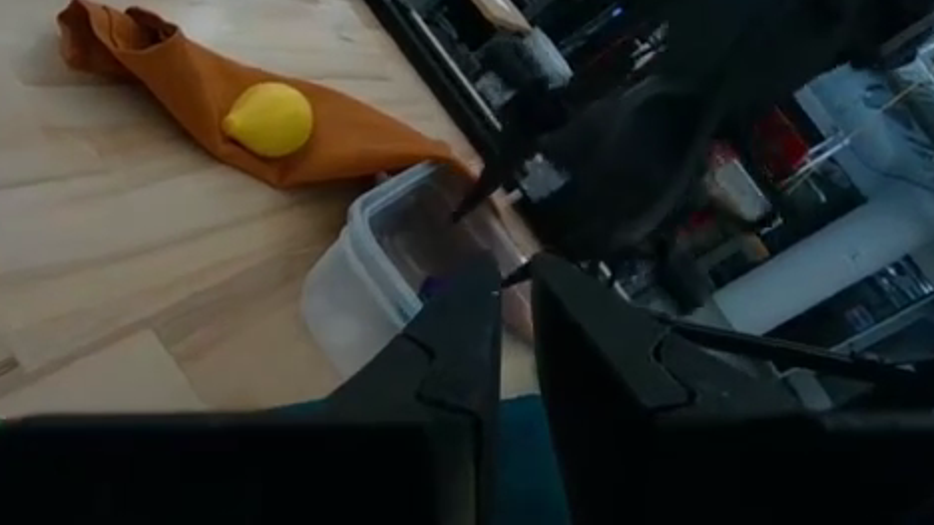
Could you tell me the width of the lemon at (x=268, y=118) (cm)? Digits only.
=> 4.6
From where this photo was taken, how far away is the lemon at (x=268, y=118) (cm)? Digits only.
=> 36.6
